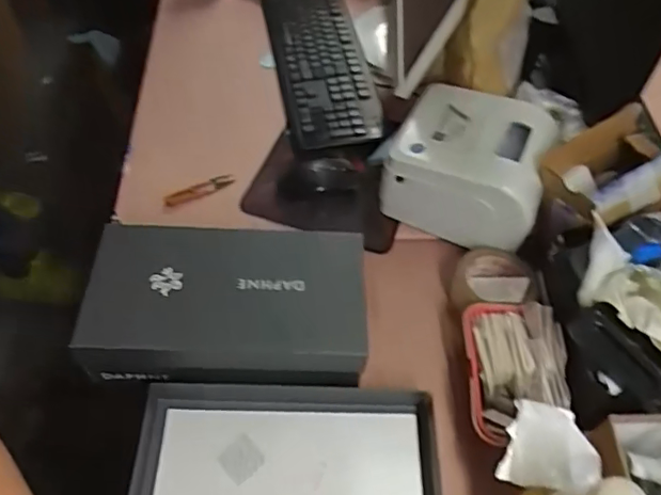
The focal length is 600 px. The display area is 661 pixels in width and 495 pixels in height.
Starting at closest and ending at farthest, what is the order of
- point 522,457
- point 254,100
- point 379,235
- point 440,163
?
1. point 522,457
2. point 440,163
3. point 379,235
4. point 254,100

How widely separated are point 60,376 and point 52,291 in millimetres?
219

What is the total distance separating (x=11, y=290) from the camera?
138.0 centimetres

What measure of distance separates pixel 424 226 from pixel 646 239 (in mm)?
262

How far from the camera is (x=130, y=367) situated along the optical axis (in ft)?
2.027

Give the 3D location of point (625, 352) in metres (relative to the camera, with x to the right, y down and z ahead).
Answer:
(0.284, 0.101, 0.581)

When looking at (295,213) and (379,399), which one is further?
(295,213)

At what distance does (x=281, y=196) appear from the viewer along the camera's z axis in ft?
2.685

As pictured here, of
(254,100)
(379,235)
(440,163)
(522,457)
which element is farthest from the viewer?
(254,100)

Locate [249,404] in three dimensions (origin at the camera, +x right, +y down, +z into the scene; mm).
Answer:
(-88, 170, 645)

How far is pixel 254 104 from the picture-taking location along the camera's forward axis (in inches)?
42.53

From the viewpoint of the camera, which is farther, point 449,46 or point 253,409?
point 449,46

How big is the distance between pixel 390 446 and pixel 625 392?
239 mm

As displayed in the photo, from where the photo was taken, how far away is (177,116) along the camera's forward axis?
4.083ft

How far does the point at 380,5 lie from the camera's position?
3.637 feet

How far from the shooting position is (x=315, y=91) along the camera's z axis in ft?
3.015

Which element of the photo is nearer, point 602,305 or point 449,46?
point 602,305

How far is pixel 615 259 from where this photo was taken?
0.627 m

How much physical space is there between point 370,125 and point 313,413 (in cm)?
43.3

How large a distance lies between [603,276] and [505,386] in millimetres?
154

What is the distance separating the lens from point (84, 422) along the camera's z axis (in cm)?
145.5

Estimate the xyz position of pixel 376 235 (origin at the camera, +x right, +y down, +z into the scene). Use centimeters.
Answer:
(6.2, -1.7, 80.6)

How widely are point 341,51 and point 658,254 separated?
53.9cm
